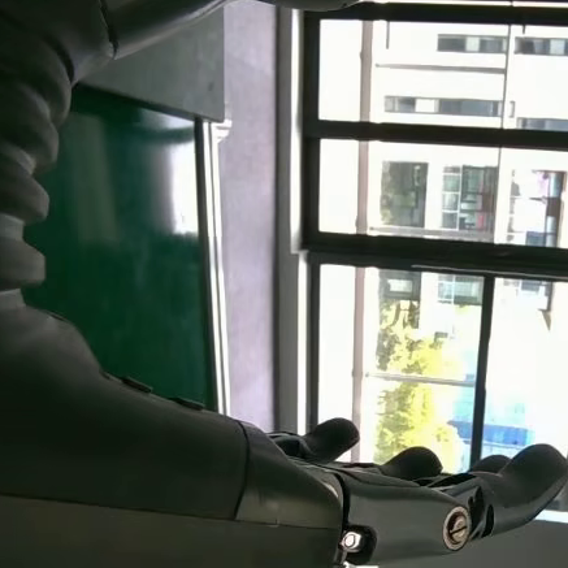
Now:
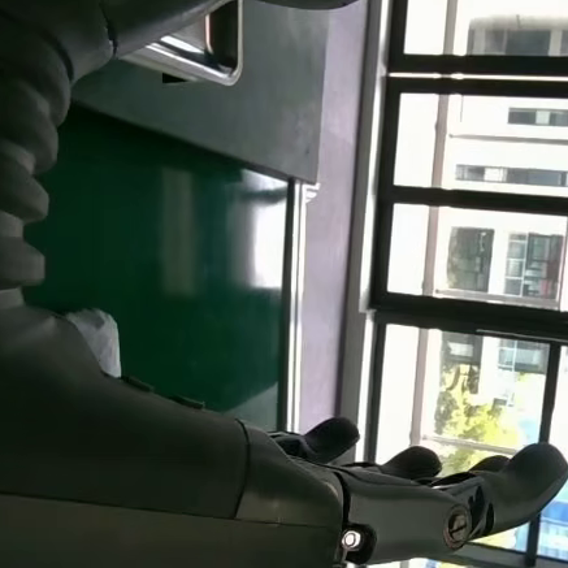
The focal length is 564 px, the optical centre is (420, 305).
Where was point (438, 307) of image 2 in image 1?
[373, 245]
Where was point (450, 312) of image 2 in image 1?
[385, 249]
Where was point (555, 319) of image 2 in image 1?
[491, 251]
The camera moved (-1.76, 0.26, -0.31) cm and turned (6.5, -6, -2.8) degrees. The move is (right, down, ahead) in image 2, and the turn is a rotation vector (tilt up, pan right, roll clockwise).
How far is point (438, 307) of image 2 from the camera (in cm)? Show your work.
Same point in image 1: (373, 245)
Lens distortion: small
Without the rotation = (373, 245) rotated by (-6.5, 6, 2.8) degrees = (434, 309)
Shift in x = 434 − 438 = -4 px, too small to triangulate
Estimated depth ≈ 284.6 cm
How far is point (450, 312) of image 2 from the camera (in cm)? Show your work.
Same point in image 1: (385, 249)
Lens distortion: small
Without the rotation = (385, 249) rotated by (-6.5, 6, 2.8) degrees = (445, 313)
Shift in x = 445 − 450 = -5 px, too small to triangulate
Estimated depth ≈ 283.8 cm
